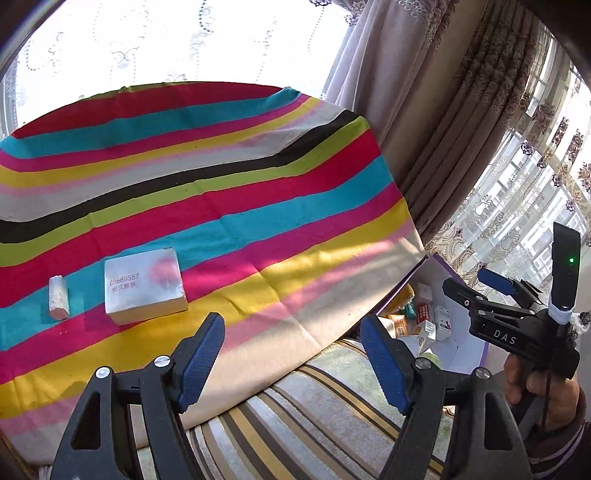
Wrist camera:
how much behind the silver box at x=143, y=284 is the striped cloth at x=221, y=206

15.0 cm

how much behind the striped cushion at x=302, y=417 is the point at x=157, y=194

17.0 cm

how much behind the point at x=234, y=377 is the point at x=210, y=250

8.6 cm

